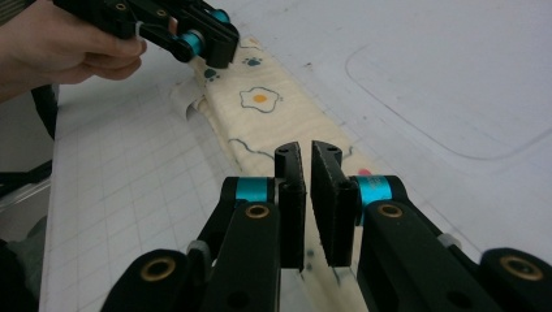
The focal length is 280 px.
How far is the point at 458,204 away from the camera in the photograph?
0.151 metres

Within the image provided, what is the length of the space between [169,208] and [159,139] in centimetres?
7.7

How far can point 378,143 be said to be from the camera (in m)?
0.187

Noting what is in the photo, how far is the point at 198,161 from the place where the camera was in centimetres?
22.1

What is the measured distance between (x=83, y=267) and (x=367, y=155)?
207 mm

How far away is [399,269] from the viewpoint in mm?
53

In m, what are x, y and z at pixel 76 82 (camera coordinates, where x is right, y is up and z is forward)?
(-0.180, 0.066, 0.253)

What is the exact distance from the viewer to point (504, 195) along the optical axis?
0.147 metres

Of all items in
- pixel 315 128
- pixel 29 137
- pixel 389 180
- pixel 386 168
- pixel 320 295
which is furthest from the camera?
pixel 29 137

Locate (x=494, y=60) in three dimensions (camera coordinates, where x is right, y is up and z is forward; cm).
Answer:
(15.7, 6.8, 20.2)

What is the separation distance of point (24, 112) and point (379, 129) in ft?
7.528

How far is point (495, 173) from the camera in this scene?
0.155 m

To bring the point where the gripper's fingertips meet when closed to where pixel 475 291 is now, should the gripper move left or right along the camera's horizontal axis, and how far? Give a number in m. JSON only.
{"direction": "right", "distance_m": 0.024}

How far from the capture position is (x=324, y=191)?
86 mm

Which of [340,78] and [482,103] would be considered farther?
[340,78]

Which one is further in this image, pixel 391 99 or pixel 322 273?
pixel 391 99

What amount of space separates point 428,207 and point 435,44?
0.477 feet

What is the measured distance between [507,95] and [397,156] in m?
0.084

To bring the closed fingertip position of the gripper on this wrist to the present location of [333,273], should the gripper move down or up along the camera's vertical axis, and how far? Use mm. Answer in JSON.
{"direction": "down", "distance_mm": 46}

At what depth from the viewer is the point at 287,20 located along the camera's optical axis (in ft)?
1.025

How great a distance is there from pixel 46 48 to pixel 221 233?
22.8 centimetres

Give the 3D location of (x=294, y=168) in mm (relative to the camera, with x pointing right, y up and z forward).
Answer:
(6, -4, 88)

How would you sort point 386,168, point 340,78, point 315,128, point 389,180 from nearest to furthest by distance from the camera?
1. point 389,180
2. point 386,168
3. point 315,128
4. point 340,78

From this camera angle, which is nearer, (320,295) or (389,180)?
(389,180)

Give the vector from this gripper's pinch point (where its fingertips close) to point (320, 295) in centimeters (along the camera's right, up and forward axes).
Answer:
(1.2, -5.7, 1.5)

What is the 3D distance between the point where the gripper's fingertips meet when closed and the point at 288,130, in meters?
0.093

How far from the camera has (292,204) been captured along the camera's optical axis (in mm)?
77
